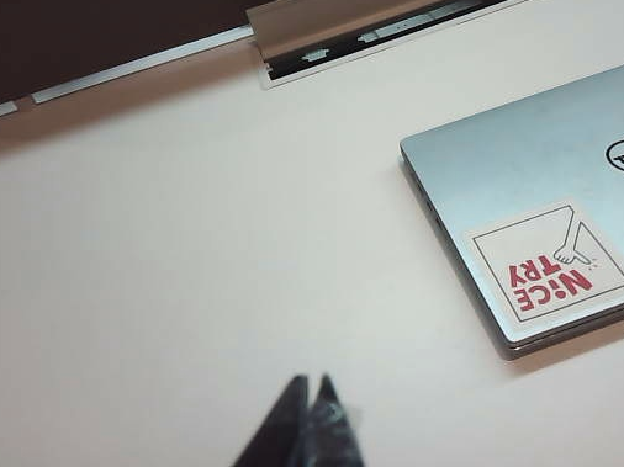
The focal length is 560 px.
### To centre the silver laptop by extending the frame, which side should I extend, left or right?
right

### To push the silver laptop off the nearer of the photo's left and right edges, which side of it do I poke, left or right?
left

